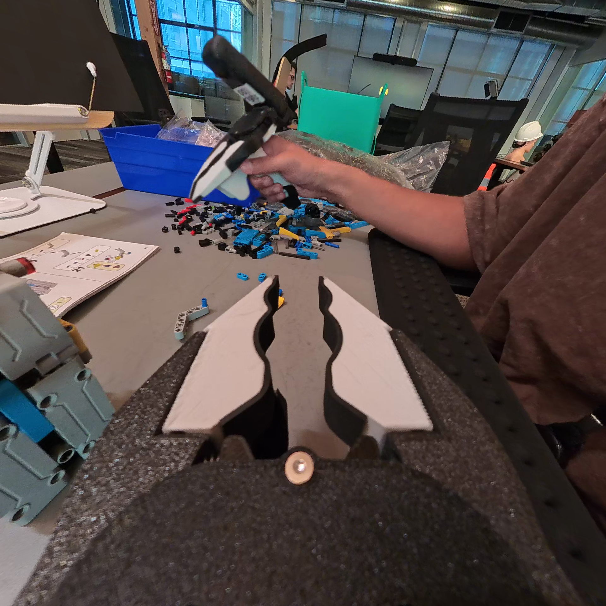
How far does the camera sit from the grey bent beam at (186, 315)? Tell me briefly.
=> Close to 245 millimetres.
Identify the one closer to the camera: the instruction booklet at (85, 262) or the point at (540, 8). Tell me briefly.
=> The instruction booklet at (85, 262) is closer to the camera.
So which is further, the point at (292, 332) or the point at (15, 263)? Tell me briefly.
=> The point at (292, 332) is further.
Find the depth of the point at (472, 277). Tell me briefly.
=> Around 441 millimetres.
